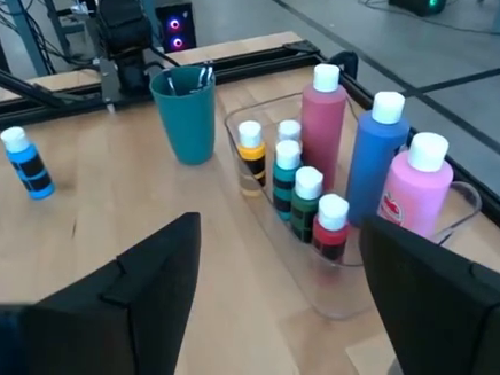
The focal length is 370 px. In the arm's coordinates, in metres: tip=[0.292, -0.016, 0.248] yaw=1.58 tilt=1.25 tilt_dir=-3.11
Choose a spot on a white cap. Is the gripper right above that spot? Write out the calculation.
White cap: pixel (428, 147)
Where the gripper would land: below the image
Offset right in the image ≈ 0.125 m
Offset up in the image ≈ 0.167 m
Image right, in the arm's axes = (cos(yaw), sin(yaw)) = (cos(1.58), sin(1.58)) = (-0.009, 1.000)
Image up, in the arm's axes = (-sin(yaw), cos(yaw)) = (-1.000, -0.009)
Move = offset right * image right + offset up * image up = 0.125 * (-0.009, 1.000) + 0.167 * (-1.000, -0.009) = (-0.168, 0.123) m
Goal = tip + move = (0.292, -0.016) + (-0.168, 0.123) = (0.124, 0.107) m
Length of the move = sqrt((-0.168)^2 + 0.123^2) = 0.208 m
Lined up (within 0.02 m)? 0.208 >= 0.02, so no
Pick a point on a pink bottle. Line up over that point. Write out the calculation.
Pink bottle: pixel (420, 170)
Where the gripper would land: below the image
Offset right in the image ≈ 0.122 m
Offset up in the image ≈ 0.163 m
Image right, in the arm's axes = (cos(yaw), sin(yaw)) = (cos(1.58), sin(1.58)) = (-0.009, 1.000)
Image up, in the arm's axes = (-sin(yaw), cos(yaw)) = (-1.000, -0.009)
Move = offset right * image right + offset up * image up = 0.122 * (-0.009, 1.000) + 0.163 * (-1.000, -0.009) = (-0.164, 0.121) m
Goal = tip + move = (0.292, -0.016) + (-0.164, 0.121) = (0.128, 0.105) m
Length of the move = sqrt((-0.164)^2 + 0.121^2) = 0.204 m
Lined up before moving (within 0.02 m)? 0.204 >= 0.02, so no
